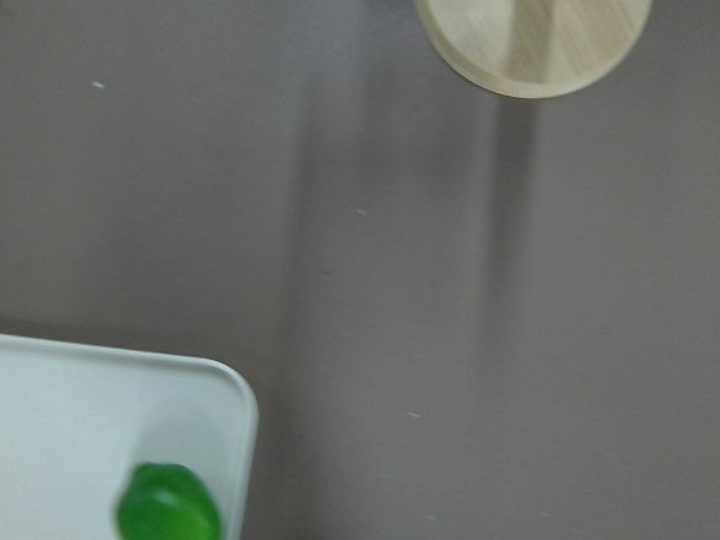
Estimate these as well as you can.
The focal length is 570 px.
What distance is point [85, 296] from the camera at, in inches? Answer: It's about 13.8 in away.
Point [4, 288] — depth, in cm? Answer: Approximately 35.0 cm.
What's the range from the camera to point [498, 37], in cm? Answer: Looks like 35.7 cm.
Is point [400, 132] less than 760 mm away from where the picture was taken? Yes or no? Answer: Yes
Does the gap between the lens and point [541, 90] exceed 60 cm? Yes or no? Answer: No
